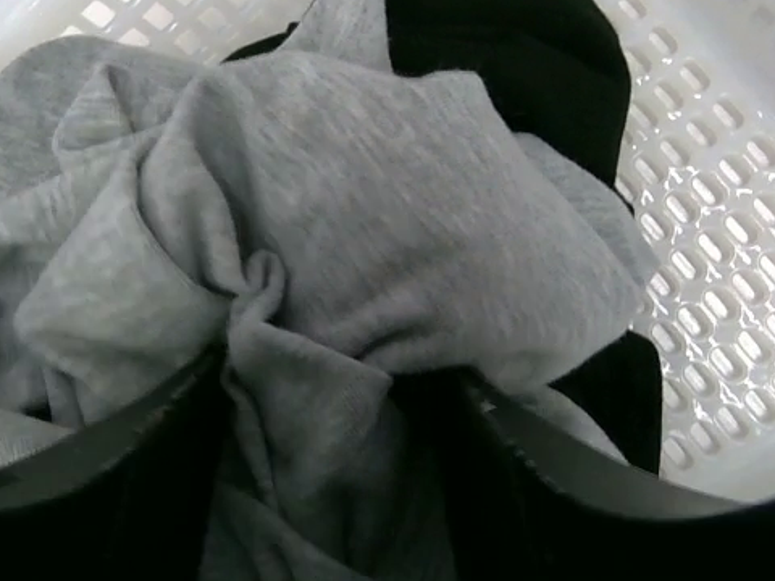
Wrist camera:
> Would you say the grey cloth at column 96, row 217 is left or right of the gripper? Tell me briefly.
left
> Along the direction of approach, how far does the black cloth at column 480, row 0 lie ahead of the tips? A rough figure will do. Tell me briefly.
About 8 cm along the axis.
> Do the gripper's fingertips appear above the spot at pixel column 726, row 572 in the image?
Yes.
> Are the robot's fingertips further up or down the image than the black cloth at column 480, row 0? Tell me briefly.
In the image, the robot's fingertips appear further down.
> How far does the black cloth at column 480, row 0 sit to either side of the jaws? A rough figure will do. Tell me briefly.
4 cm to the right.
